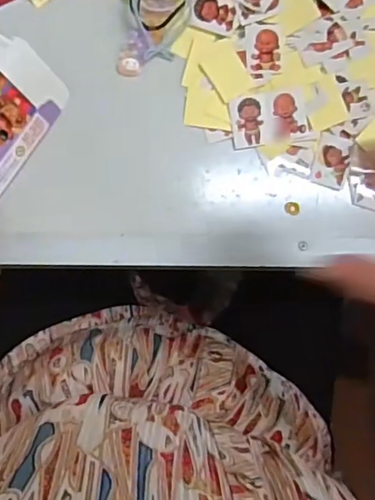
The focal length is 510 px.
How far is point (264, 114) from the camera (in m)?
0.41
